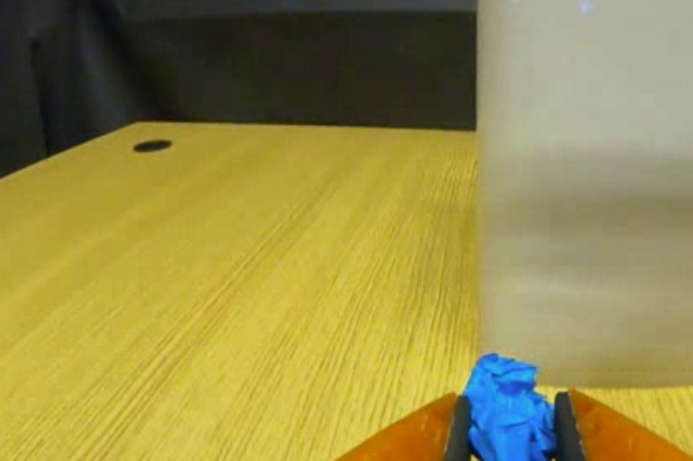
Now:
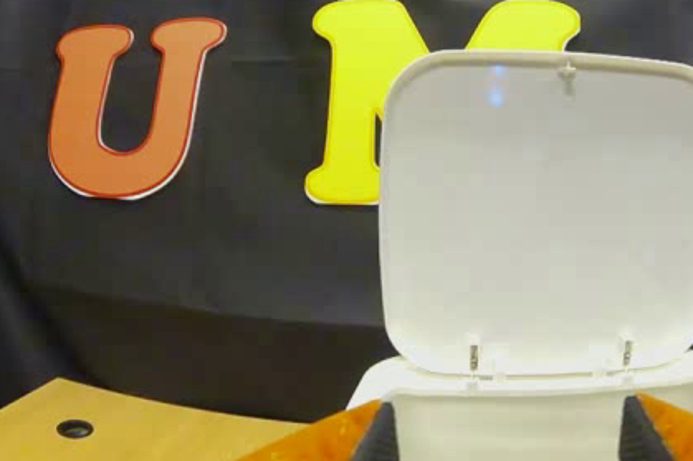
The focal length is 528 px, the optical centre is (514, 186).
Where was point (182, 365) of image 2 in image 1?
[270, 84]
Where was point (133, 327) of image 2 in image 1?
[225, 53]
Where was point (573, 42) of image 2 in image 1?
out of view
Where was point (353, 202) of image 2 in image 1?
out of view
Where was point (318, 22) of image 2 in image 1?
out of view
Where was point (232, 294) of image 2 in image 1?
[330, 6]
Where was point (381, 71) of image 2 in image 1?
out of view
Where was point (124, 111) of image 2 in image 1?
out of view
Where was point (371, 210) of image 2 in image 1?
out of view
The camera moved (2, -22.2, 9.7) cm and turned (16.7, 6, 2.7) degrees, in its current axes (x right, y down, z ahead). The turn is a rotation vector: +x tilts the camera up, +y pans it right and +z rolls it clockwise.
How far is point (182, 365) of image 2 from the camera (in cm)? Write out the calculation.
In image 1: (270, 84)
Lens distortion: too large to triangulate
Depth by eye ≈ 56.4 cm
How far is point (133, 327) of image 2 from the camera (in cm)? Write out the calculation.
In image 1: (225, 53)
Lens distortion: too large to triangulate
Depth by eye ≈ 55.1 cm
